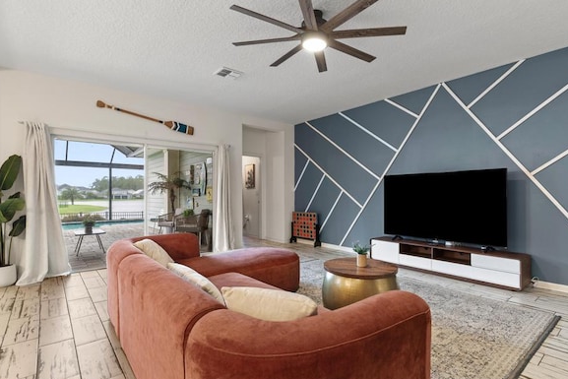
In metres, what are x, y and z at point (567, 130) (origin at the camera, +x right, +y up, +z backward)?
(3.25, 0.68, -3.17)

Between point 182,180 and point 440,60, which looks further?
point 182,180

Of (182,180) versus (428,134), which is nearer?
(428,134)

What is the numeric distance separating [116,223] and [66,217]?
4.16 feet

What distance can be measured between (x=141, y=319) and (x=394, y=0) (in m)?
2.96

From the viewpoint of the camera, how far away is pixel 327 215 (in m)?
6.03

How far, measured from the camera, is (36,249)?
3.95 meters

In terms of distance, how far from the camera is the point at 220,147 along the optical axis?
5.66 m

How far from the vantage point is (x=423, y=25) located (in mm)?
2783

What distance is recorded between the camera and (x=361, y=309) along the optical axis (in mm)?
1107

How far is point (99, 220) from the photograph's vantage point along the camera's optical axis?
17.5ft

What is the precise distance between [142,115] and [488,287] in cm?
560

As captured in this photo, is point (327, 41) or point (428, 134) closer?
point (327, 41)

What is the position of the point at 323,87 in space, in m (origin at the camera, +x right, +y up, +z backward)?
(0.61, 1.57, -4.45)

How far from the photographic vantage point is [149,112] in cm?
497

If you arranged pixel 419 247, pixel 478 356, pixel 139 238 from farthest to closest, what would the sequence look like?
pixel 419 247 → pixel 139 238 → pixel 478 356

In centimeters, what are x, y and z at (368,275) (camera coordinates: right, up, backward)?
(73, -74, -245)

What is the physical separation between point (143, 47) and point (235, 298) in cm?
316

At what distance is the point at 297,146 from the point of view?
6.83 metres

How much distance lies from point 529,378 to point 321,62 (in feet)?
9.54

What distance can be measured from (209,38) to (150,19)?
0.56 metres

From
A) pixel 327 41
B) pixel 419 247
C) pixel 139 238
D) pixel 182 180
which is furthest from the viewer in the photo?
pixel 182 180

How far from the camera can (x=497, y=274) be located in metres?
3.34
